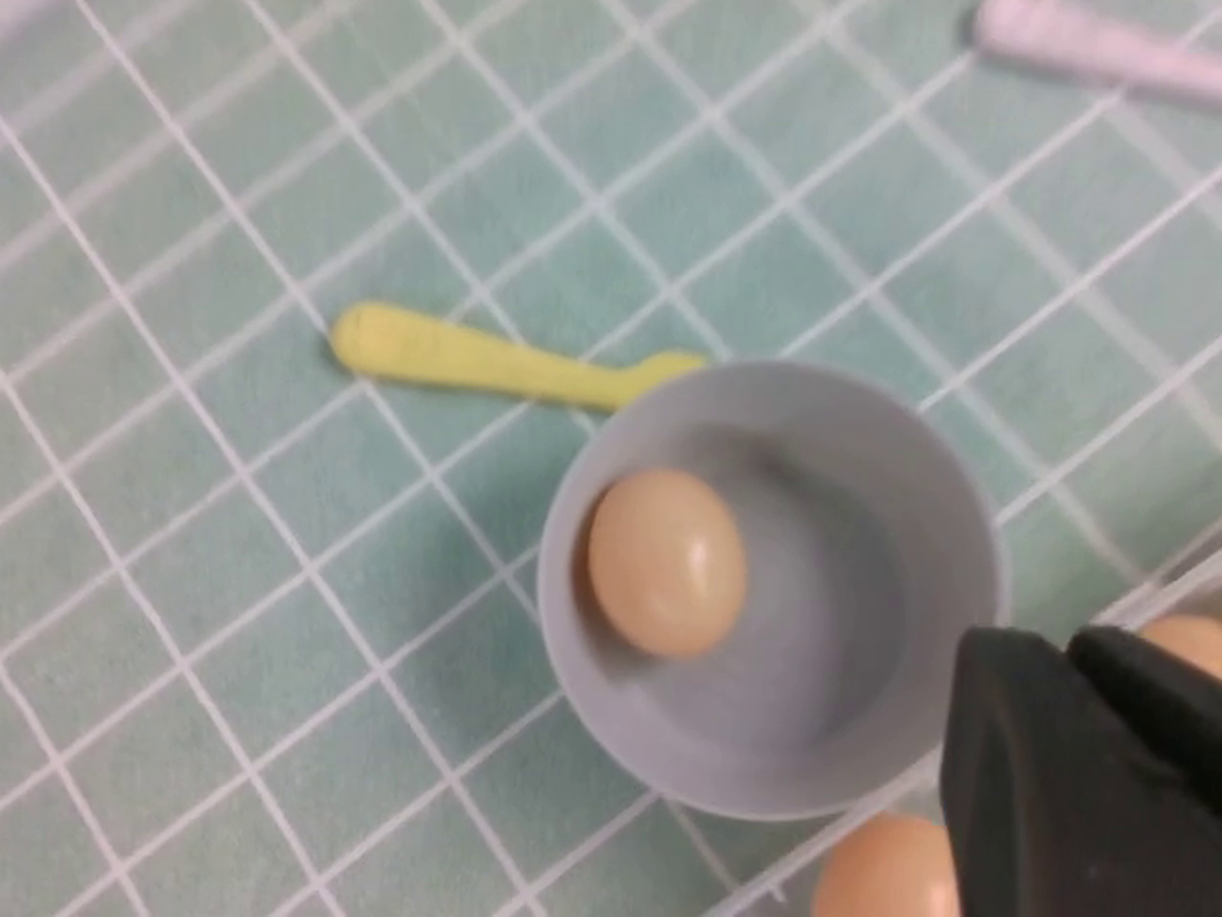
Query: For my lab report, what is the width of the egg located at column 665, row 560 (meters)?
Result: about 0.047 m
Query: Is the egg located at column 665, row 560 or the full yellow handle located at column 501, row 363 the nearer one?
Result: the egg
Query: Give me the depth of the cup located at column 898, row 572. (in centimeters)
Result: about 34.8 cm
